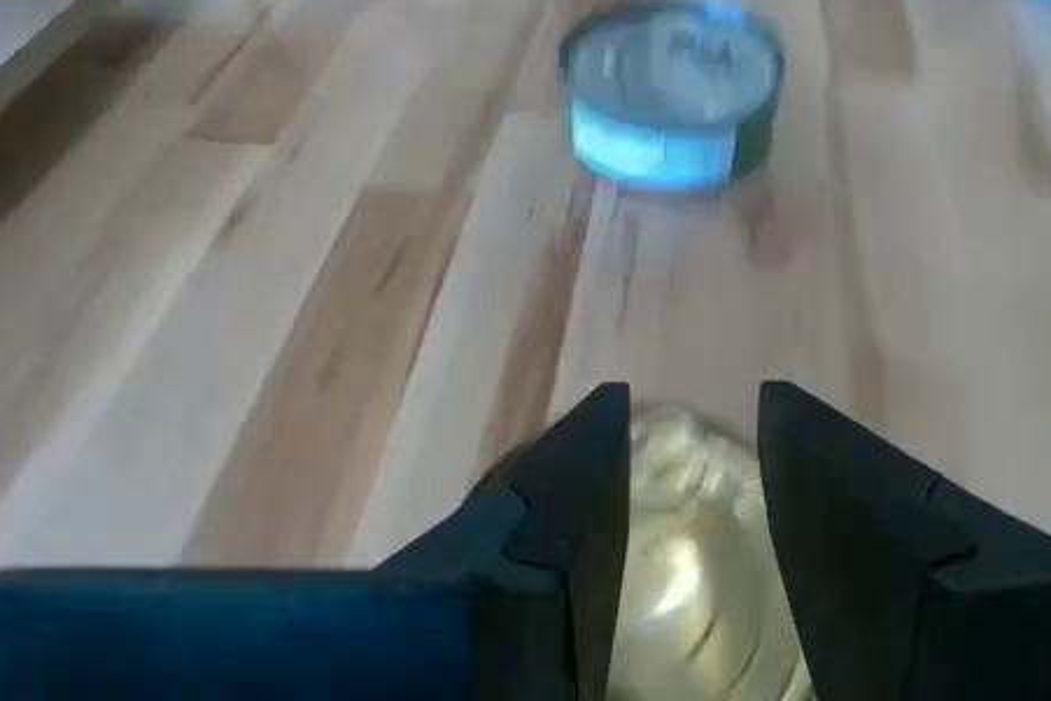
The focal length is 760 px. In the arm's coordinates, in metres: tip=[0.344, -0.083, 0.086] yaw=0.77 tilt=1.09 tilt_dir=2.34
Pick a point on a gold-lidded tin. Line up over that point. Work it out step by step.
Gold-lidded tin: pixel (704, 641)
Spot straight below the gripper: (677, 637)
Gap right in the image ≈ 0.007 m
Gap up in the image ≈ -0.001 m
Image right, in the arm's axes = (cos(yaw), sin(yaw)) = (cos(0.77), sin(0.77)) = (0.718, 0.696)
Image up, in the arm's axes = (-sin(yaw), cos(yaw)) = (-0.696, 0.718)
Move = gap right × image right + gap up × image up = 0.007 × (0.718, 0.696) + (-0.001) × (-0.696, 0.718) = (0.006, 0.004) m
Target = tip + move = (0.344, -0.083) + (0.006, 0.004) = (0.350, -0.079) m
Distance to move = √(0.006² + 0.004²) = 0.007 m
Already lined up (within 0.02 m)? 0.007 < 0.02, so yes
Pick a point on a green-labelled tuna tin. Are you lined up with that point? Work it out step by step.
Green-labelled tuna tin: pixel (672, 61)
Spot straight below the gripper: (677, 637)
Gap right in the image ≈ 0.003 m
Gap up in the image ≈ 0.187 m
Image right, in the arm's axes = (cos(yaw), sin(yaw)) = (cos(0.77), sin(0.77)) = (0.718, 0.696)
Image up, in the arm's axes = (-sin(yaw), cos(yaw)) = (-0.696, 0.718)
Move = gap right × image right + gap up × image up = 0.003 × (0.718, 0.696) + 0.187 × (-0.696, 0.718) = (-0.128, 0.136) m
Target = tip + move = (0.344, -0.083) + (-0.128, 0.136) = (0.216, 0.053) m
Distance to move = √((-0.128)² + 0.136²) = 0.187 m
Lined up (within 0.02 m)? 0.187 ≥ 0.02, so no
